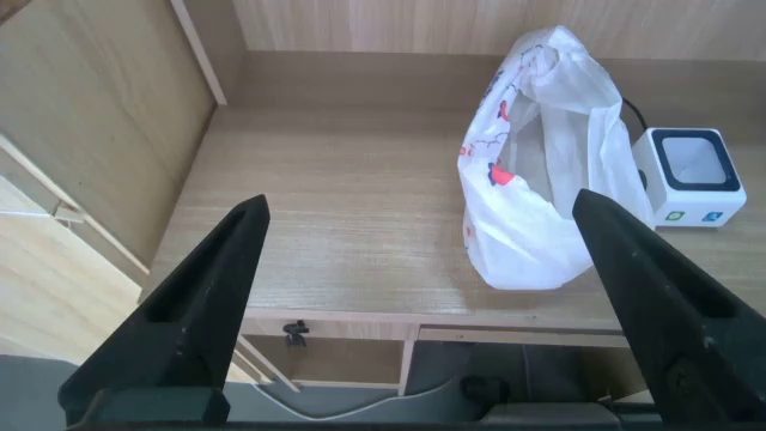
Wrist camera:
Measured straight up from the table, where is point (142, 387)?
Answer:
Approx. 34.7 centimetres
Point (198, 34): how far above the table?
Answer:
Approx. 11.5 centimetres
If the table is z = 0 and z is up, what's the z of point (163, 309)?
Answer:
Approx. 33.7 centimetres
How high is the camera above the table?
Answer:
Approx. 42.0 centimetres
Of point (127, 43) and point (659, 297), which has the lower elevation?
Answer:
Point (127, 43)
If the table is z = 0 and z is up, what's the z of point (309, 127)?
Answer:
Approx. 0.0 centimetres
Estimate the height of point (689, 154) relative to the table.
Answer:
Approx. 6.3 centimetres
